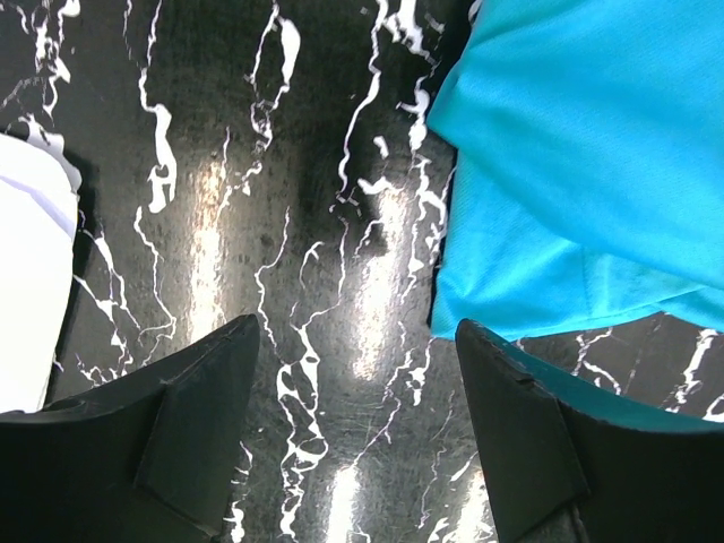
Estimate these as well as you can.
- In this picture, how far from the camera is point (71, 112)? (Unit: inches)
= 8.2
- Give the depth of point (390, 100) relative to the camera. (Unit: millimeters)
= 222
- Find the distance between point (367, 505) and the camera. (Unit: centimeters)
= 29.7
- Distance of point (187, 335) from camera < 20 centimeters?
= No
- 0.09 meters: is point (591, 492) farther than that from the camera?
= No
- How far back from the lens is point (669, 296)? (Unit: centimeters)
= 24.4
